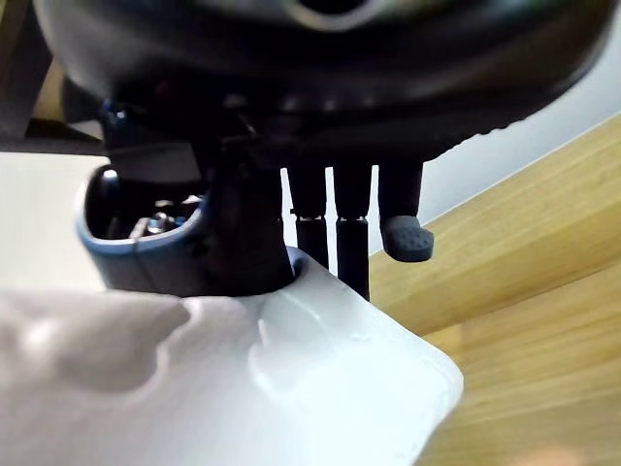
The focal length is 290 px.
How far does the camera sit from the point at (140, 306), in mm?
63 mm.
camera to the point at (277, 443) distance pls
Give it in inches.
2.4 in.
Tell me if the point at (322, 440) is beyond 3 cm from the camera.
Yes.
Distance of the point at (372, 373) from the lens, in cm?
9.0 cm.
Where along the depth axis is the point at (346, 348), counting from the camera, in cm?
8.9 cm.
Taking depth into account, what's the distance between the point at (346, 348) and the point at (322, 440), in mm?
26 mm.
